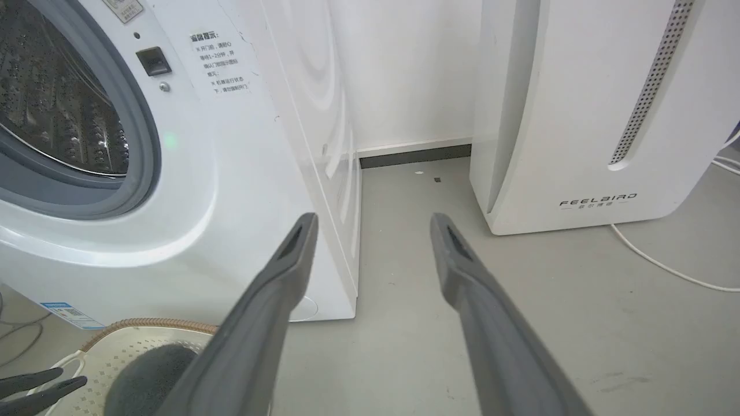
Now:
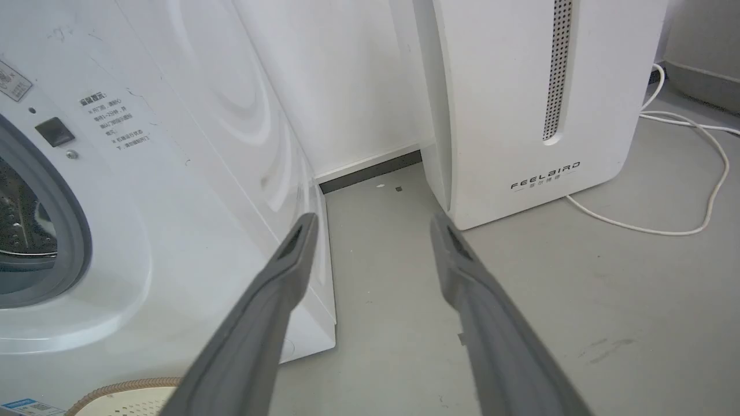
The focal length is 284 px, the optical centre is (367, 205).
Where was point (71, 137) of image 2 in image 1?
[168, 70]
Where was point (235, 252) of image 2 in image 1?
[293, 212]
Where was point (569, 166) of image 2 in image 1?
[624, 196]
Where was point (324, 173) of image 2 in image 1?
[367, 148]
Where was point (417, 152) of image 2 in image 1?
[467, 146]
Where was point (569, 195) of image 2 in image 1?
[614, 224]
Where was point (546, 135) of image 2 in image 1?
[612, 159]
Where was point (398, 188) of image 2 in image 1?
[436, 179]
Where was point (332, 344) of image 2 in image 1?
[352, 315]
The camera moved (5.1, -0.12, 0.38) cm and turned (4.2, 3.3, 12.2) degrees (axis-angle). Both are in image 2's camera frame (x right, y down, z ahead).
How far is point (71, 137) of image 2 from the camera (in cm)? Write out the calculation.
Same point in image 1: (168, 70)
Lens distortion: too large to triangulate
Depth by eye ≈ 24.0 cm
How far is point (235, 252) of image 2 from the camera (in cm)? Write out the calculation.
Same point in image 1: (293, 212)
Lens distortion: small
With the camera's turn undone = (293, 212) rotated by (-4.2, -3.3, -12.2) degrees = (280, 251)
Shift in x = 280 - 235 = 45 px
Pixels from centre = 280 - 367 = -87 px
Depth = (focal length · move right - pixels from centre · move ahead) / shift = (284 · 5.1 - (-87) · 0.38) / 45 = (1448.4 - (-33.06)) / 45 = 1481.46 / 45 = 32.9 cm
